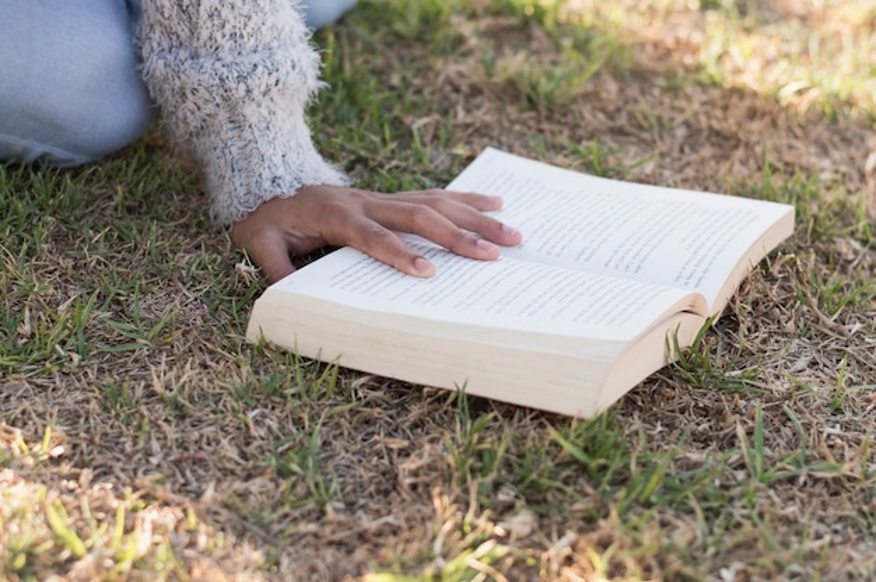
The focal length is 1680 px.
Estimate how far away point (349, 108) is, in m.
1.208
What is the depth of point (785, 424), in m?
0.925
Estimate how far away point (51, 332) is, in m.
0.944
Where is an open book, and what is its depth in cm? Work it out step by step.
Pixel: (533, 293)
Endpoints: (252, 339), (789, 234)
Size in pixels = √((789 - 252)² + (339 - 234)²) = 547 px
Real size ≈ 30.0 cm
Depth = focal length · real size / size in pixels = 1680 · 30.0 / 547 = 92.1 cm
